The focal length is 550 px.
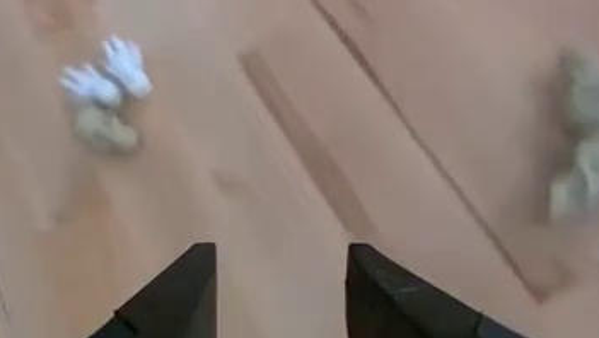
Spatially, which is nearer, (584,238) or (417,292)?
(417,292)

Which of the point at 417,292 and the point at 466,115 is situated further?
the point at 466,115

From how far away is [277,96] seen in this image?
24.9 cm

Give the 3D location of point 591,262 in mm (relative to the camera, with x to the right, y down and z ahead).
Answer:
(102, 33, 206)

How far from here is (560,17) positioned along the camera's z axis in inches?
8.91

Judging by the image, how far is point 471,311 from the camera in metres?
0.080

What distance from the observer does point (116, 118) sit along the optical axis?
0.259 meters

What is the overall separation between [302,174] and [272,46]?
6.2cm

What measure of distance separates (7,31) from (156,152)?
0.126 meters

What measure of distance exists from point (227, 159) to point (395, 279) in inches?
6.58

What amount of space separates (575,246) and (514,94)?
6.1 cm

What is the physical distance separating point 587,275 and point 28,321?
243 millimetres

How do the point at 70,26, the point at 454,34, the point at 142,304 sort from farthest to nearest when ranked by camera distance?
the point at 70,26 > the point at 454,34 > the point at 142,304

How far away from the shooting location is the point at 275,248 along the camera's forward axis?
235 mm

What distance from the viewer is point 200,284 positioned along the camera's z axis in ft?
0.274

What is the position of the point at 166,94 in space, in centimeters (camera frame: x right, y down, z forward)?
(-6.5, -3.6, 26.4)

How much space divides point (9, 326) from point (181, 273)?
0.222 meters

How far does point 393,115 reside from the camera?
0.235 m

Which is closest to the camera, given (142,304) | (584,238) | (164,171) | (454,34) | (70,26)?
(142,304)

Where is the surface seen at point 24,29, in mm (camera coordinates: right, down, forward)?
(-154, -78, 297)

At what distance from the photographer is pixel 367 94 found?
23.9 centimetres

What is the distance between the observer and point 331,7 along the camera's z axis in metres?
0.252
